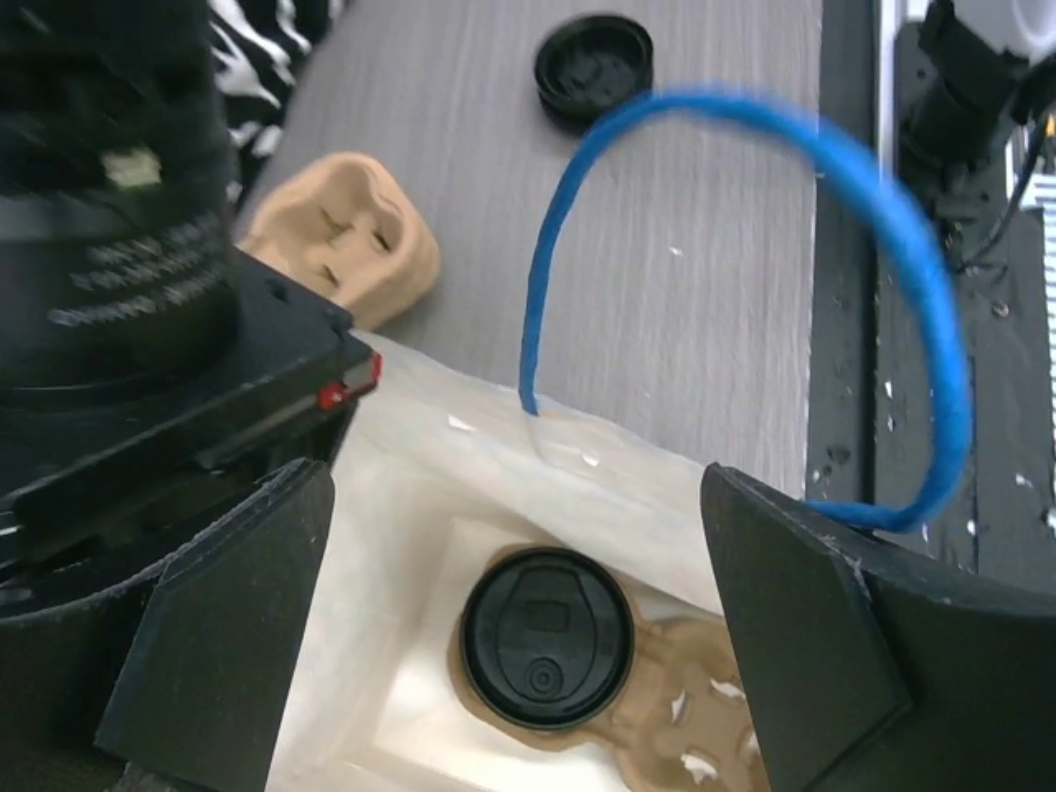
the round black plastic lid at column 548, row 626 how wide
85 millimetres

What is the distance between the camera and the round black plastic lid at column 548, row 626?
321 millimetres

